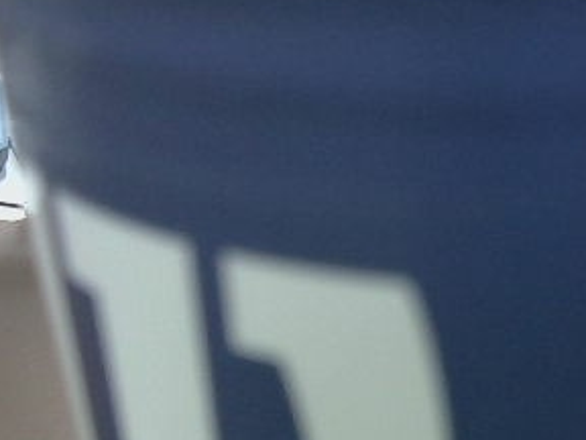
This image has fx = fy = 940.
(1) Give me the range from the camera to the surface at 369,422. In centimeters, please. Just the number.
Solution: 15.0
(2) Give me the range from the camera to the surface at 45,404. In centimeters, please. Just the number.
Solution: 38.0
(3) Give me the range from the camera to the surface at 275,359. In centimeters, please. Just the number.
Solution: 16.1
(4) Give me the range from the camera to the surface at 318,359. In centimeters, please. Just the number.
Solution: 15.6
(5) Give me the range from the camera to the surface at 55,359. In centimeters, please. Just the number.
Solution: 40.8
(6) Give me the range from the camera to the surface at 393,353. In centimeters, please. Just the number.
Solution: 15.2
